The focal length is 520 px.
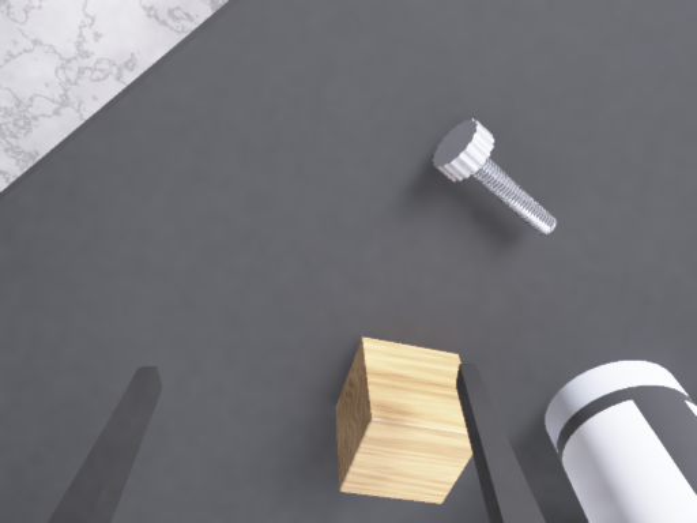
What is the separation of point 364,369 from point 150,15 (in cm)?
81.6

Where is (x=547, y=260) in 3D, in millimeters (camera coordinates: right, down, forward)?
(79, 0, 206)

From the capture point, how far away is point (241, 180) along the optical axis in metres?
0.181

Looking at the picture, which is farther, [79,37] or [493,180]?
[79,37]

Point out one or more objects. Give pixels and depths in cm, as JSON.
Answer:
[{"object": "bolt", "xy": [470, 157], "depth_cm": 16.1}, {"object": "block", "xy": [400, 424], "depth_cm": 18.8}]

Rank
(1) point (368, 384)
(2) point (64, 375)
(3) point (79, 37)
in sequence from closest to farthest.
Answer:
(1) point (368, 384)
(2) point (64, 375)
(3) point (79, 37)

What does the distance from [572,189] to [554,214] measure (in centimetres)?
1.1

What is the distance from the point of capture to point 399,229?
0.195 metres

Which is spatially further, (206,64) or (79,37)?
(79,37)

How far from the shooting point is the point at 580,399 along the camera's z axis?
0.235 metres

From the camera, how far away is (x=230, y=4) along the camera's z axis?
15.2cm

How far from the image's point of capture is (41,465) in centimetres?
25.6

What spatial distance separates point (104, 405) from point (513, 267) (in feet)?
0.625

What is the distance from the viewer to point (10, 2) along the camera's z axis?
80.1cm

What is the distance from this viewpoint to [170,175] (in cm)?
17.8

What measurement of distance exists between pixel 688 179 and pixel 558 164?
0.165ft

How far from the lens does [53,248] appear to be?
19.1 centimetres

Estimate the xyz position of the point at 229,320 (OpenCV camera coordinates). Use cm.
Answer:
(-4.9, 2.4, 21.4)
